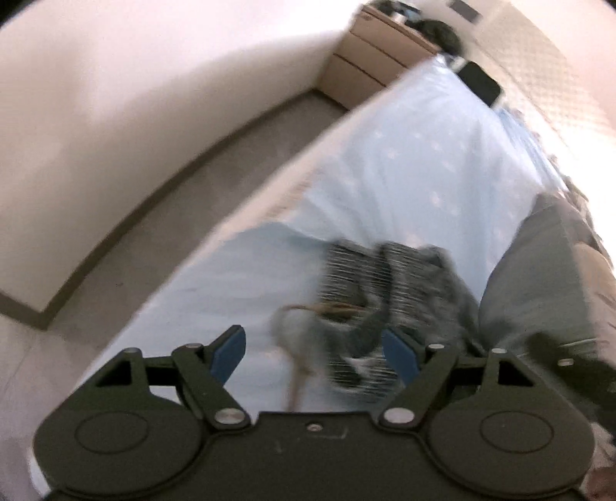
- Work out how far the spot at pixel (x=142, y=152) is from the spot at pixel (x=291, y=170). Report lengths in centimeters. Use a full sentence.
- Measured in 3D, the distance from the spot at pixel (x=142, y=152) to the spot at pixel (x=291, y=170) is 50.6 cm.
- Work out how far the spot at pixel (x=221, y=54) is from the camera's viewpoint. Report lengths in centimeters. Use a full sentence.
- The spot at pixel (x=221, y=54) appears at a camera distance of 60.8 cm.
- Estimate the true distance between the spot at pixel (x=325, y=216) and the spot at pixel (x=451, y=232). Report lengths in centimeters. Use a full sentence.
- The spot at pixel (x=325, y=216) and the spot at pixel (x=451, y=232) sit about 25.0 cm from each other.
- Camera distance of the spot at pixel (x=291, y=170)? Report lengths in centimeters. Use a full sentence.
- Looking through the camera, the spot at pixel (x=291, y=170) is about 42.4 cm away.
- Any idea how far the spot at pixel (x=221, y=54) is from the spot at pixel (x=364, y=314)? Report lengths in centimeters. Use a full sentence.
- Measured point to point, the spot at pixel (x=221, y=54) and the spot at pixel (x=364, y=314) are 76.9 cm apart.
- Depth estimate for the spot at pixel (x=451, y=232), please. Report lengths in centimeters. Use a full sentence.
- Looking through the camera, the spot at pixel (x=451, y=232) is about 48.3 cm away.
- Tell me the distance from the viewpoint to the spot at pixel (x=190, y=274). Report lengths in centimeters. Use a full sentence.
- In camera coordinates, the spot at pixel (x=190, y=274) has a depth of 30.8 cm.
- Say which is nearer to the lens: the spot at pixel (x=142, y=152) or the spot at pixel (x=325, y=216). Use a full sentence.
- For the spot at pixel (x=142, y=152) versus the spot at pixel (x=325, y=216), closer to the camera is the spot at pixel (x=325, y=216).
